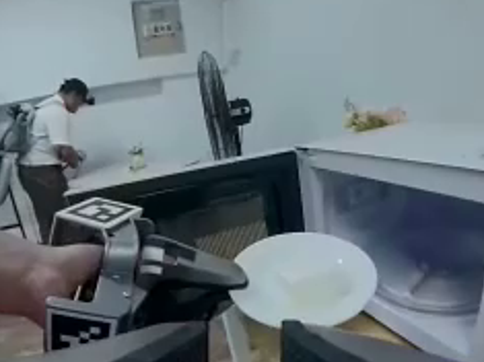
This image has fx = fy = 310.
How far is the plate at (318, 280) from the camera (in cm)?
29.8
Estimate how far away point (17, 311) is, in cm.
19.3
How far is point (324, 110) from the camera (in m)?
1.732
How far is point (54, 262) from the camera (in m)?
0.224
